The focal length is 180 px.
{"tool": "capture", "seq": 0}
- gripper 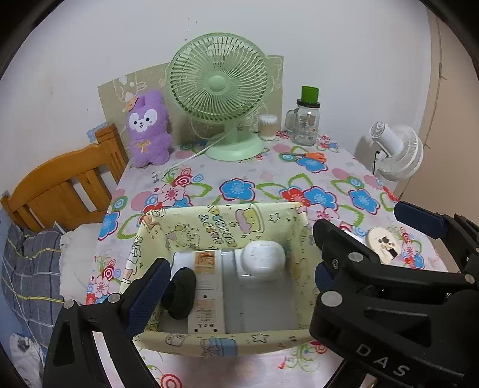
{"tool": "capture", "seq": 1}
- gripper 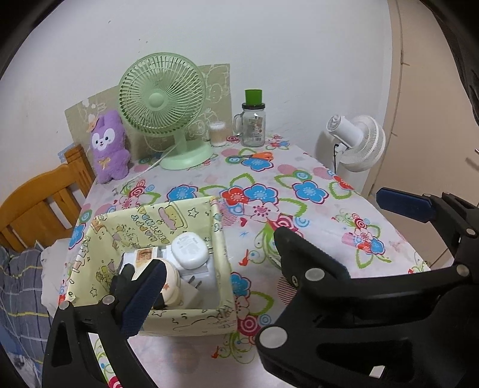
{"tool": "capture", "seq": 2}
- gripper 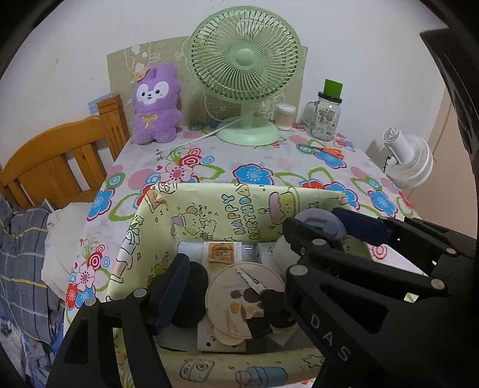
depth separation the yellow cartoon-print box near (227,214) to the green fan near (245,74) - 8.6 cm
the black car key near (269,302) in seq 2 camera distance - 13.6 cm
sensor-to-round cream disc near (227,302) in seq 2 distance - 14.7 cm
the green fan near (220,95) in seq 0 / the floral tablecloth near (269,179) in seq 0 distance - 21.3 cm
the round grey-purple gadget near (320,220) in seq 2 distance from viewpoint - 13.1 cm
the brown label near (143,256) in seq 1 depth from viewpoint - 24.7 cm
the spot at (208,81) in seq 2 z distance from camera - 29.3 cm
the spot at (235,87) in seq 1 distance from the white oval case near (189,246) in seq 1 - 58.0 cm
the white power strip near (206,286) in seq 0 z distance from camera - 21.3 cm
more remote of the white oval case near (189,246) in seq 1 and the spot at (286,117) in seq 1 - the spot at (286,117) in seq 1
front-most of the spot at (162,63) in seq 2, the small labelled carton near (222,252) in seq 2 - the small labelled carton near (222,252) in seq 2
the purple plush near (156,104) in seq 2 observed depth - 36.0 cm
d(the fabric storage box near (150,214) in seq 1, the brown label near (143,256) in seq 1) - 7.1 cm
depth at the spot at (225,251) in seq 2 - 19.6 cm
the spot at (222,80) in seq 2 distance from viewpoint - 28.2 cm
